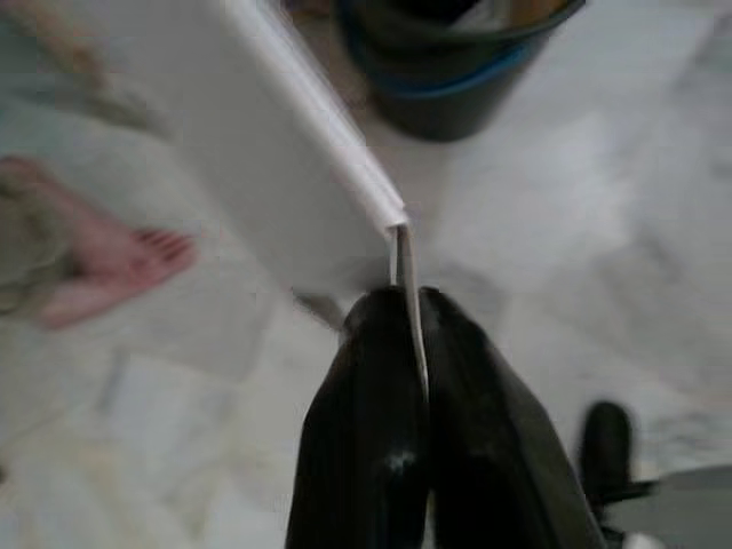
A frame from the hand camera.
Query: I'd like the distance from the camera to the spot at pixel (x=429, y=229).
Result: 69.7 cm
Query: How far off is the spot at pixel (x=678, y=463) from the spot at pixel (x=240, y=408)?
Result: 59.7 cm
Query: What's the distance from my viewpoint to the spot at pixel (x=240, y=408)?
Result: 64.3 cm
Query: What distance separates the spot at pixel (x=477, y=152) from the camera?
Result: 74.0 cm
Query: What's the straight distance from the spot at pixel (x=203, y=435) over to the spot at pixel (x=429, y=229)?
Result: 44.0 cm
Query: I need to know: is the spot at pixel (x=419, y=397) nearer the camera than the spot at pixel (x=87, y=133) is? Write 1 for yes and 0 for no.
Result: 1
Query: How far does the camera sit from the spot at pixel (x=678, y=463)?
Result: 62.4 cm
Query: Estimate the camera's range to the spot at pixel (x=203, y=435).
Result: 65.7 cm
